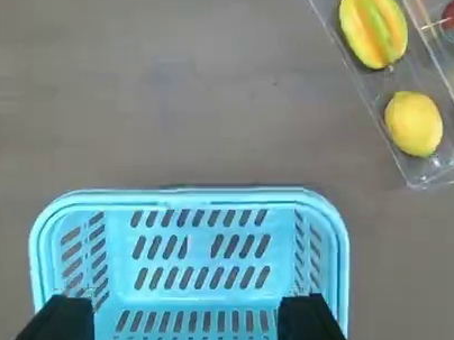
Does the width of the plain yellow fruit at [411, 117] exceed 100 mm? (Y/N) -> N
